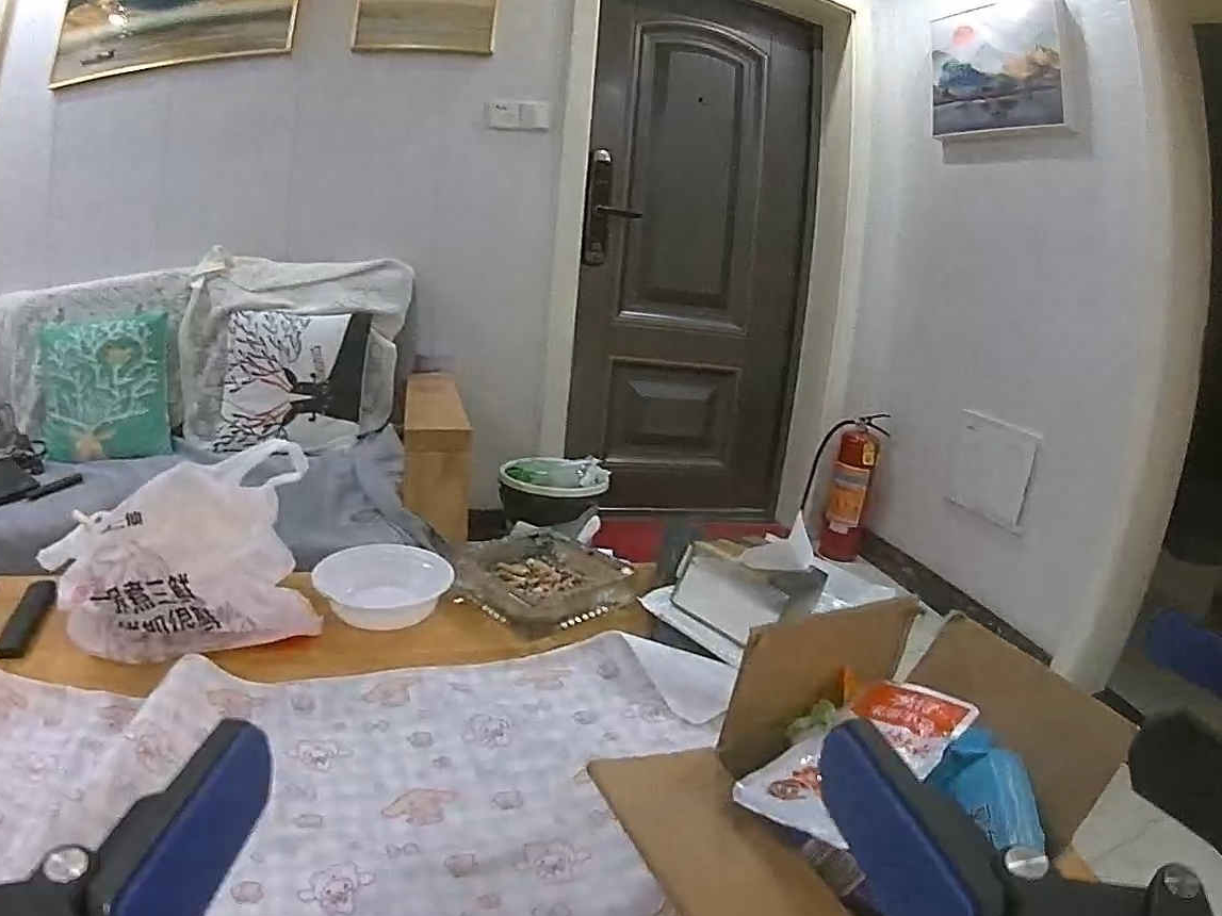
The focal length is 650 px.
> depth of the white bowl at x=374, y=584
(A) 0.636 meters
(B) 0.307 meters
A
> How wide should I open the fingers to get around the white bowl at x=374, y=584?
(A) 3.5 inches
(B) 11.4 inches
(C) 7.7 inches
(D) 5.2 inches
D
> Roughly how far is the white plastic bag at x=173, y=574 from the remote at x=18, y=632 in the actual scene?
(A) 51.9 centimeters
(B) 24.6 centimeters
B
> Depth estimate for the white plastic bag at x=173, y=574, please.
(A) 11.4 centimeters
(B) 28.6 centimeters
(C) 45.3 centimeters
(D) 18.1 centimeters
C
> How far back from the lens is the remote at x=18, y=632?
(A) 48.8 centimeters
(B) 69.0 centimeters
A
